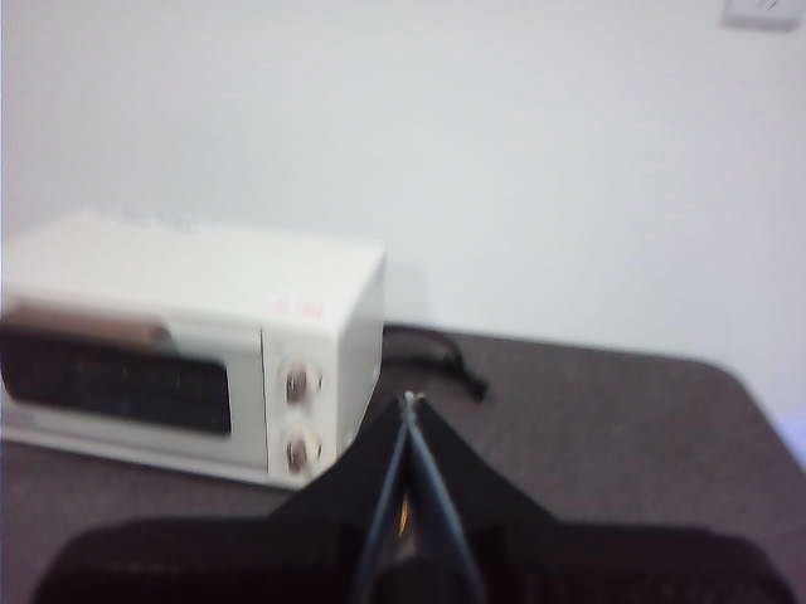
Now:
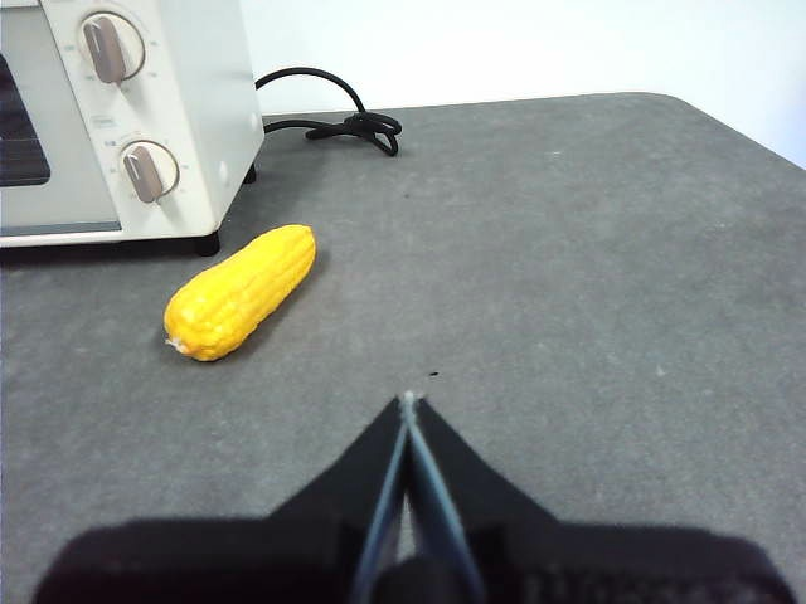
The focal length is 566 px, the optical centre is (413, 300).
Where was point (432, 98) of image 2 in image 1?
[520, 330]
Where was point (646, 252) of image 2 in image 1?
hidden
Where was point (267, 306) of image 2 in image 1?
hidden
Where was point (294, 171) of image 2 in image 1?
hidden
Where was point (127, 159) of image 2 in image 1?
[289, 444]
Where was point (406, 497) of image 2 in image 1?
on the gripper
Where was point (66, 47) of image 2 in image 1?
[269, 376]
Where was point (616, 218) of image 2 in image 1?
hidden
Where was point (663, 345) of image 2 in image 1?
out of view
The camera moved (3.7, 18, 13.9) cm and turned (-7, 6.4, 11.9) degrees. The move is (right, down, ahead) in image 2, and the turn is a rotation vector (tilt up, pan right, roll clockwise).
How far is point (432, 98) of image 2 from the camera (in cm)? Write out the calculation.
In image 1: (520, 330)
Lens distortion: small
Corrected for the turn = (520, 330) rotated by (7, -6.4, -11.9) degrees = (453, 245)
Parallax in y = 245 - 98 = 147 px
Pixels from centre = 245 - 300 = -55 px
Depth = (focal length * move down - pixels from centre * move ahead) / parallax = (566 * 18 - (-55) * 13.9) / 147 = (10188 - (-764.5)) / 147 = 10952.5 / 147 = 74.5 cm
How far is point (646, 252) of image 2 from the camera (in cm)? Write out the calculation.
In image 1: hidden, so can't triangulate
Depth: about 41.5 cm
